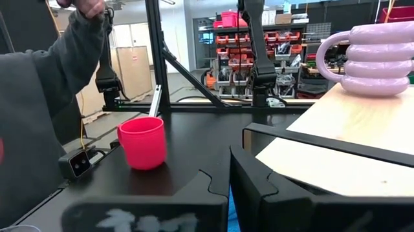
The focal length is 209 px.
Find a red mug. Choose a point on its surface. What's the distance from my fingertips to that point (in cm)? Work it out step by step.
Where the fingertips would meet: at (227, 151), depth ≈ 10.9 cm
Red mug: at (142, 143), depth ≈ 39.9 cm
Ahead = object depth - fingertip depth = 39.9 - 10.9 = 29.0 cm
Right of the fingertips ≈ -13.4 cm
Down from the fingertips ≈ 3.4 cm
Total distance = sqrt(ahead^2 + right^2 + down^2) = sqrt(29.0^2 + (-13.4)^2 + 3.4^2) = 32.1 cm
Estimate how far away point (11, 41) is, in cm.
184.0
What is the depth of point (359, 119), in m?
0.26
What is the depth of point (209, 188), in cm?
6.1
